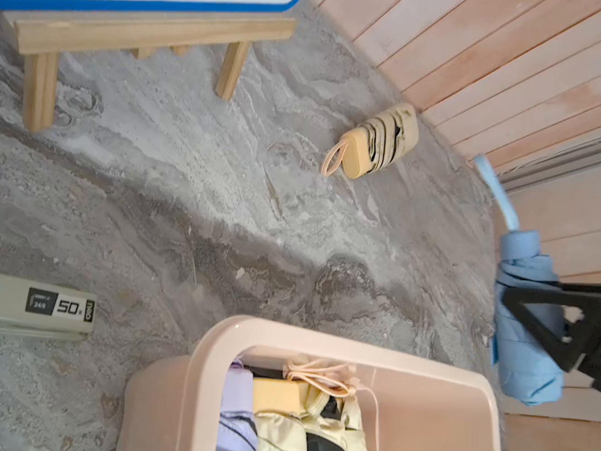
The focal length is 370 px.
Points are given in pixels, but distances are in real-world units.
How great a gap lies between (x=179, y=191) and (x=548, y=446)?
29.30 inches

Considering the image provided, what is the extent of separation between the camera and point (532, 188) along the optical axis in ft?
2.749

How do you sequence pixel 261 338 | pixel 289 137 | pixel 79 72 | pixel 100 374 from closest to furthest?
1. pixel 261 338
2. pixel 100 374
3. pixel 79 72
4. pixel 289 137

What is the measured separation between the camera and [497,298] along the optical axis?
0.393 m

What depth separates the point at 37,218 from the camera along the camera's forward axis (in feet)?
0.740

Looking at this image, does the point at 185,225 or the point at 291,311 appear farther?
the point at 291,311

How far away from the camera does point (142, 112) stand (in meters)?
0.304

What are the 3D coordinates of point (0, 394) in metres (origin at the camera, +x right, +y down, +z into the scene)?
(-0.179, 0.094, 0.186)

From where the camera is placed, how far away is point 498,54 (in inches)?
24.91

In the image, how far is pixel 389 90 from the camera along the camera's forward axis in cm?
61.8

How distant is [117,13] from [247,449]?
0.789 ft

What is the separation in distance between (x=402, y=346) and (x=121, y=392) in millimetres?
371

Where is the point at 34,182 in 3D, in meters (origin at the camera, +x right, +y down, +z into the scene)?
(-0.180, -0.028, 0.230)

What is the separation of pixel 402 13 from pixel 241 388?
0.546 meters

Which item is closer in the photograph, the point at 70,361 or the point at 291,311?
the point at 70,361

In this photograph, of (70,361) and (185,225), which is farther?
(185,225)

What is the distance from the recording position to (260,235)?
0.365m

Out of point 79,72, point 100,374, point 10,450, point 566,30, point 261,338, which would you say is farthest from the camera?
point 566,30

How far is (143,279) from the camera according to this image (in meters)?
0.268

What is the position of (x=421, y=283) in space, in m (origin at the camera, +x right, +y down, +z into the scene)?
(0.169, 0.084, 0.569)

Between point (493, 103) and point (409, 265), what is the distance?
0.327 meters

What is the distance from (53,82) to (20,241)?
0.097 meters

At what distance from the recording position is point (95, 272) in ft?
0.800
